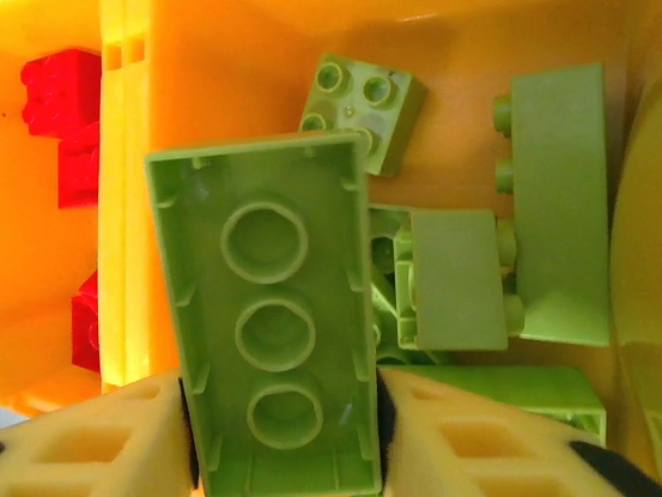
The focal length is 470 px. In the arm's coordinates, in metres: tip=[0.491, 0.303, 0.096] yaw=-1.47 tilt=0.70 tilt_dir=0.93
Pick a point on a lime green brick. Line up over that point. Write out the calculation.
Lime green brick: pixel (272, 305)
Going straight down, the gripper lands at: (288, 392)
Error right in the picture ≈ 0.004 m
Error up in the picture ≈ 0.020 m
Picture right, in the arm's axes = (cos(yaw), sin(yaw)) = (cos(-1.47), sin(-1.47)) = (0.101, -0.995)
Picture up, in the arm's axes = (-sin(yaw), cos(yaw)) = (0.995, 0.101)
Move = error right · picture right + error up · picture up = 0.004 · (0.101, -0.995) + 0.020 · (0.995, 0.101) = (0.020, -0.002) m
Goal = tip + move = (0.491, 0.303) + (0.020, -0.002) = (0.511, 0.301) m
Length of the move = √(0.020² + (-0.002)²) = 0.02010 m
Already lined up (within 0.02 m)? 0.02010 ≥ 0.02, so no
